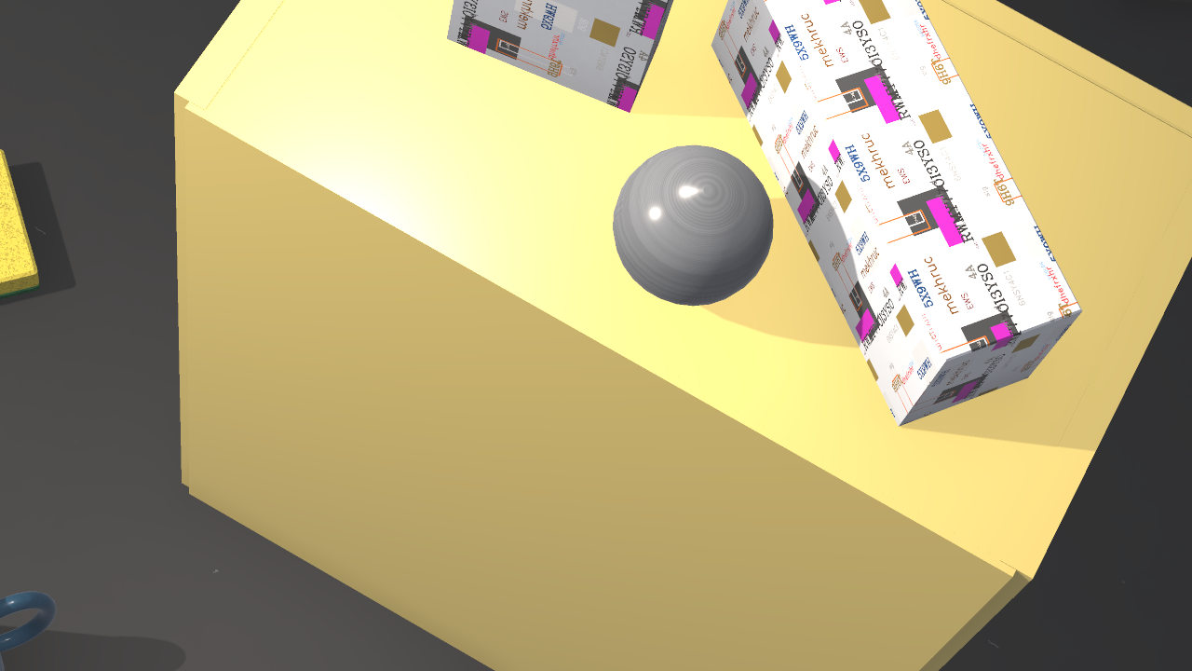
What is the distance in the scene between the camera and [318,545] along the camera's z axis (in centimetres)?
149.5

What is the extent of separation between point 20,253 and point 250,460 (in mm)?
236

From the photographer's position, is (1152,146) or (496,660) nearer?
(1152,146)

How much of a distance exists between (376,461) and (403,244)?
267 mm

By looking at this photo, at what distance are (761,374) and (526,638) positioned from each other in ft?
1.382

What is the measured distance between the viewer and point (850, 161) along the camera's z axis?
1027 mm

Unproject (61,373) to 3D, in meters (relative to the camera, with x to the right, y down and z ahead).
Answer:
(-0.328, 0.023, 1.558)

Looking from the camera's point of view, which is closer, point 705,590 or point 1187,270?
point 705,590

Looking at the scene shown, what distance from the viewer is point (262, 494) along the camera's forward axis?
146.8 cm

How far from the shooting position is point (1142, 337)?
110.0 centimetres

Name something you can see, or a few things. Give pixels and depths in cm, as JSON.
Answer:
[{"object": "ball", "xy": [693, 225], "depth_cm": 101.9}]

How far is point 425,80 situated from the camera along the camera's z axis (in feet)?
3.603

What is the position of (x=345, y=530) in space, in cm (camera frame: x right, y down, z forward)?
(-14.3, 11.1, 144.7)

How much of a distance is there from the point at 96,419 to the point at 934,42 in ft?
2.260

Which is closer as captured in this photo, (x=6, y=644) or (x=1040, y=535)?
(x=1040, y=535)

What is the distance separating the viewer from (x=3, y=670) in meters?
1.468

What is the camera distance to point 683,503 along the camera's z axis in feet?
3.813

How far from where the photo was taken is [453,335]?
113.5 cm
